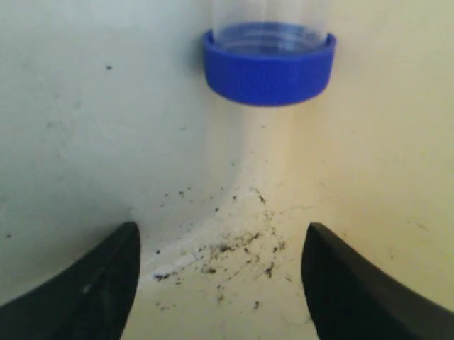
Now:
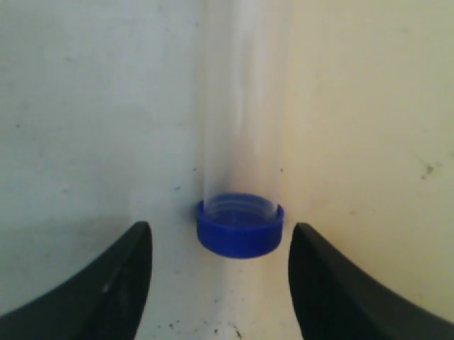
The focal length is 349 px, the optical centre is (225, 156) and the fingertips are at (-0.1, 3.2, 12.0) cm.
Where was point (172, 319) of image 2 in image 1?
[181, 186]
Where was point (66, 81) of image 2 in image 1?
out of view
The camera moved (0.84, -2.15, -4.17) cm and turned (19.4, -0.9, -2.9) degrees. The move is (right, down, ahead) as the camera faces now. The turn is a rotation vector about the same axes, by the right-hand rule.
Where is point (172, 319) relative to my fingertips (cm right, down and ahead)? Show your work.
Match in image 1: (181, 186)
Lens distortion: small
With the camera's turn undone = (181, 186) rotated by (-19.4, 0.9, 2.9) degrees = (178, 311)
Parallax in y = 311 − 319 = -8 px, too small to triangulate
Estimated depth ≈ 15.2 cm
Right of the camera = (x − centre x) × depth ÷ focal length = (172 − 225) × 15.2 ÷ 349 = -2.3 cm
Down from the camera = (y − centre y) × depth ÷ focal length = (319 − 156) × 15.2 ÷ 349 = 7.1 cm
Offset = (right, down, depth) − fingertips = (-2.3, 7.1, 15.2) − (-0.1, 3.2, 12.0) = (-2.2, 3.9, 3.2) cm
Between the fingers? no
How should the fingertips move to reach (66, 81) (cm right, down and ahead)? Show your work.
Match in image 1: out of view, so can't triangulate
Estimated depth ≈ 10.7 cm
Right of the camera = (x − centre x) × depth ÷ focal length = (66 − 225) × 10.7 ÷ 349 = -4.9 cm
Down from the camera = (y − centre y) × depth ÷ focal length = (81 − 156) × 10.7 ÷ 349 = -2.3 cm
Offset = (right, down, depth) − fingertips = (-4.9, -2.3, 10.7) − (-0.1, 3.2, 12.0) = (-4.8, -5.5, -1.3) cm
Between the fingers? no
